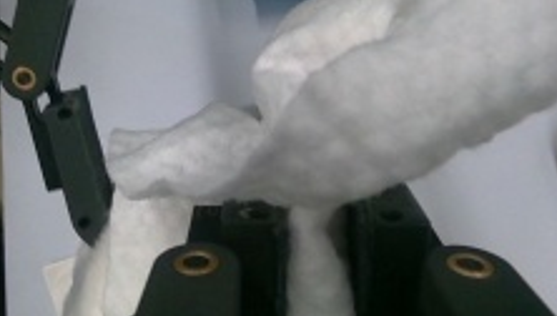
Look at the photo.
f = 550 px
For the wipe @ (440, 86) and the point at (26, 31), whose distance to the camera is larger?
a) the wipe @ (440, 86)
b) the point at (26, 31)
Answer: b)
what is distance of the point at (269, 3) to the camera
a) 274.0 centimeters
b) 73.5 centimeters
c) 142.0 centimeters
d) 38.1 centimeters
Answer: d)
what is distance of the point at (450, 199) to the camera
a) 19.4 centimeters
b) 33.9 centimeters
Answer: b)
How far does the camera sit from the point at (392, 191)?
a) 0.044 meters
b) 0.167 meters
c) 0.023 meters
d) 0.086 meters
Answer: d)
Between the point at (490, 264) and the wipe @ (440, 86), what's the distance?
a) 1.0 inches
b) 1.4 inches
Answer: a)
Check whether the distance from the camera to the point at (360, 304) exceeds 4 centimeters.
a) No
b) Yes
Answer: b)
